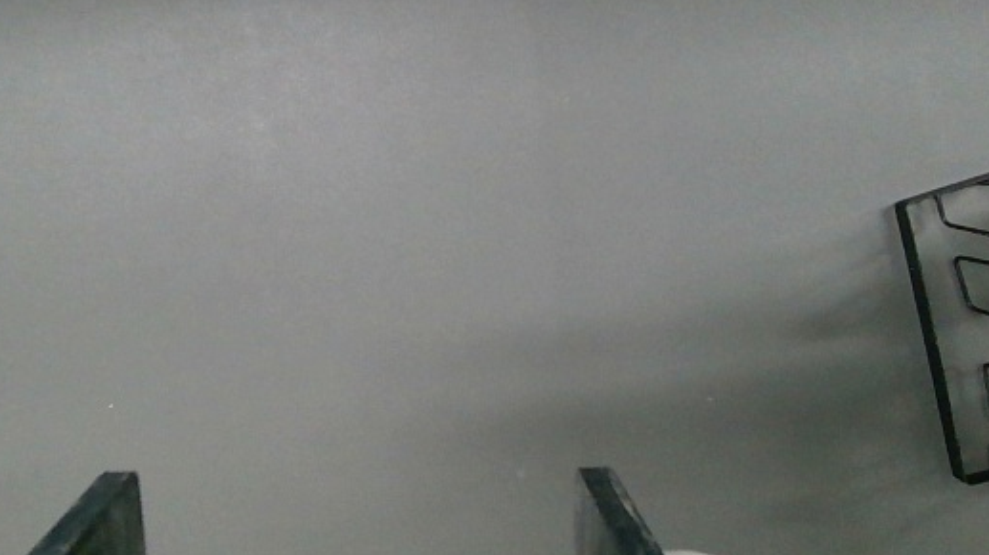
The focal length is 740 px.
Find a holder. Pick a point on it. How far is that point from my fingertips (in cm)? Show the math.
Where the fingertips would meet: at (361, 518), depth ≈ 16.4 cm
Holder: at (928, 345), depth ≈ 56.3 cm
Ahead = object depth − fingertip depth = 56.3 − 16.4 = 39.9 cm
Right of the fingertips ≈ 41.0 cm
Down from the fingertips ≈ 2.0 cm
Distance = √(ahead² + right² + down²) = √(39.9² + 41.0² + 2.0²) = 57.2 cm
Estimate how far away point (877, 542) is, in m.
0.58
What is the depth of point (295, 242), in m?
0.57
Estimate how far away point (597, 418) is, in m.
0.57
